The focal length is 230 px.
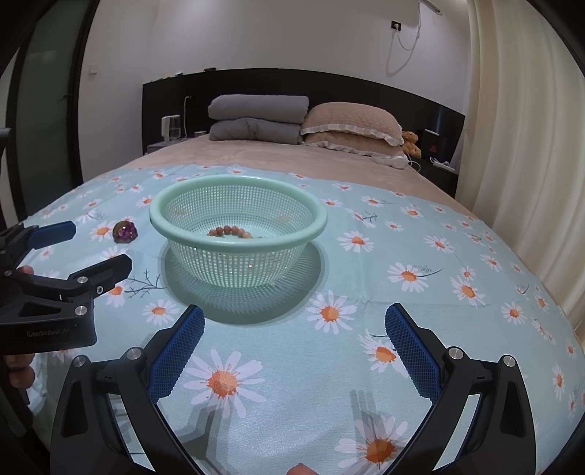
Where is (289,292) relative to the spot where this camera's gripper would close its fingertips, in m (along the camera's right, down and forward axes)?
(-0.004, 0.018, 0.114)

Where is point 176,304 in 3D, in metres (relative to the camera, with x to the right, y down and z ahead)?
(-0.120, 0.064, 0.207)

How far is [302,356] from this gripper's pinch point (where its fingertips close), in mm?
80

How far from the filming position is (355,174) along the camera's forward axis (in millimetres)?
737

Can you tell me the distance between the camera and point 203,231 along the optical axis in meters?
0.32

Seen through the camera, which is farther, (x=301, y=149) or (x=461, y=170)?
(x=461, y=170)

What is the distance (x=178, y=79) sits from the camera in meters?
1.43

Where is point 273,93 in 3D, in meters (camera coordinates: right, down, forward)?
(-0.141, -1.163, 1.470)

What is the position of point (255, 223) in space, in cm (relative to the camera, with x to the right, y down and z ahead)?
(-5.8, -3.1, 35.2)

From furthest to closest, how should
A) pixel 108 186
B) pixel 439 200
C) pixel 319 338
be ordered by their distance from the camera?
pixel 439 200, pixel 108 186, pixel 319 338

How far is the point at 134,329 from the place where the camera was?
164 mm

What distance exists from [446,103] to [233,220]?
6.797 ft

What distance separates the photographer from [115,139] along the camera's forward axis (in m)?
1.39

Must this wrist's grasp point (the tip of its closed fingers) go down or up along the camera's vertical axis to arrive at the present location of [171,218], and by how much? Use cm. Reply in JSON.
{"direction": "up", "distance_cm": 6.8}

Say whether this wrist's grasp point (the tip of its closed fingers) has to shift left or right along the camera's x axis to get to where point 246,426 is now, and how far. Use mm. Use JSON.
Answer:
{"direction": "left", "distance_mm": 33}

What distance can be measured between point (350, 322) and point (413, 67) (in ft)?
6.77

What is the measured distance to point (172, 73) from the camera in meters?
1.42

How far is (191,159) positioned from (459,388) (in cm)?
93.4

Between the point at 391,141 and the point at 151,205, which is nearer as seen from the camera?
the point at 151,205

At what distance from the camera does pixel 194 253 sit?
0.599 feet

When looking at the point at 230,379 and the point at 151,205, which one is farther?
the point at 151,205

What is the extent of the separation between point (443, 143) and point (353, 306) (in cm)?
190.6

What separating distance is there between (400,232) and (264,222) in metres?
0.25

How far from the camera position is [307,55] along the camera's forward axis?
1.32 metres

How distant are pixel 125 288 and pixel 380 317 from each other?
11.59 inches

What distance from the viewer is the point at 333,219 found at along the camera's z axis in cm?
39.8

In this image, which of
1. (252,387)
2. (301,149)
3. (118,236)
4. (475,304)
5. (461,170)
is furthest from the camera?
(461,170)
